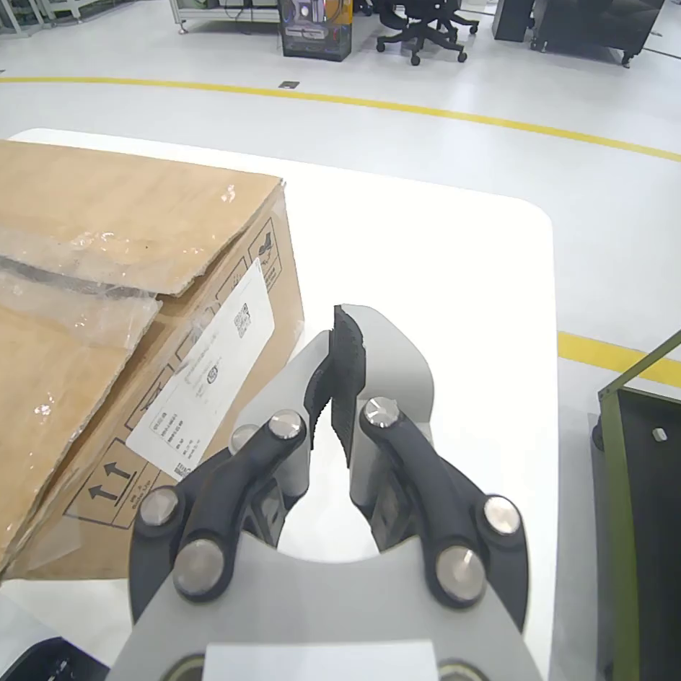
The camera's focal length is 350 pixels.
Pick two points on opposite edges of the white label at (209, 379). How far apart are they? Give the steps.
True size ≈ 12.8 cm
Edges: (153, 464), (267, 293)
Apparent size = √((267 - 153)² + (464 - 293)²) = 206 px
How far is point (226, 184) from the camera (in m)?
0.223
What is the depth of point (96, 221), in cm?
20.2
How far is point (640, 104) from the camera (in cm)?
202.8
